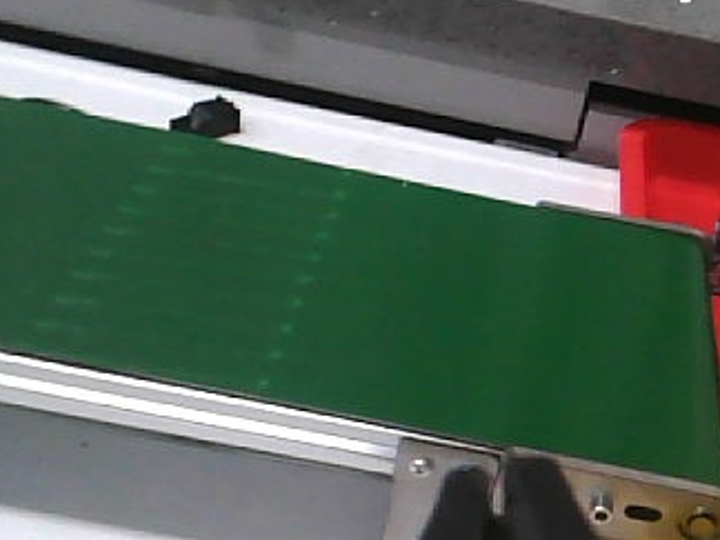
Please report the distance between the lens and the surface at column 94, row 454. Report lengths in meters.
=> 0.428 metres.
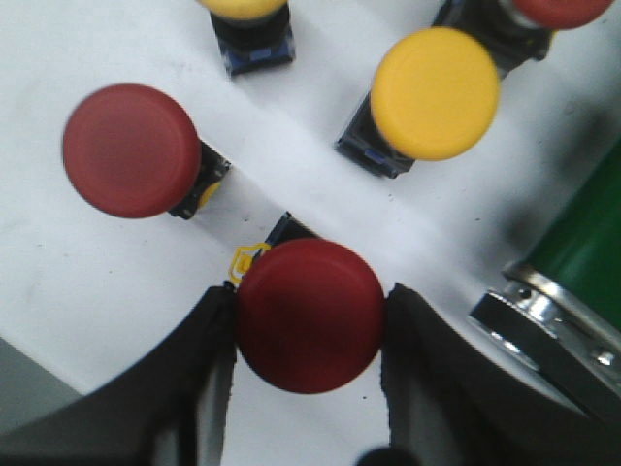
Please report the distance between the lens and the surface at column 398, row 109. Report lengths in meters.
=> 0.143 metres.
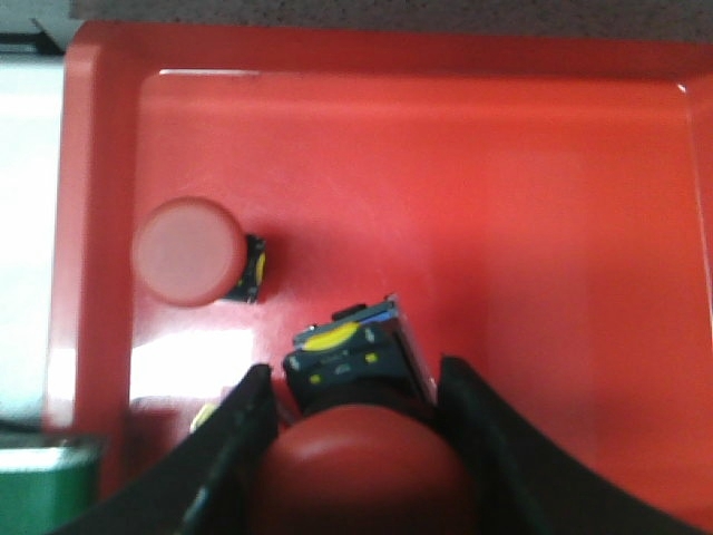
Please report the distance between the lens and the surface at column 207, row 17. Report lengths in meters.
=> 0.222 metres.
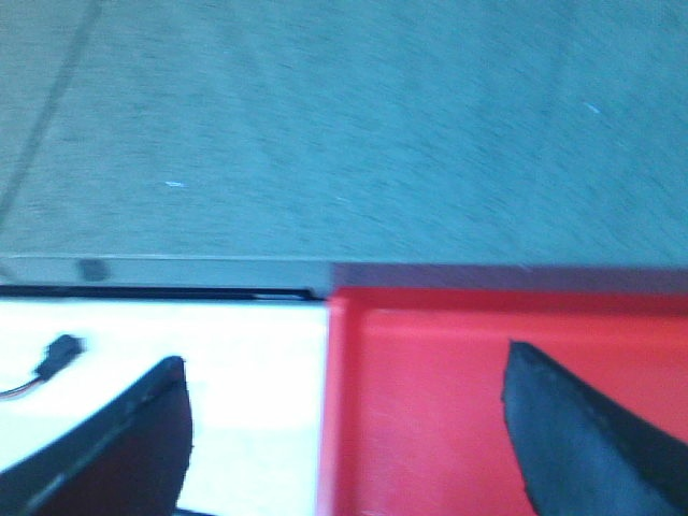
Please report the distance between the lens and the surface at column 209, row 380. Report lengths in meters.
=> 0.419 metres.
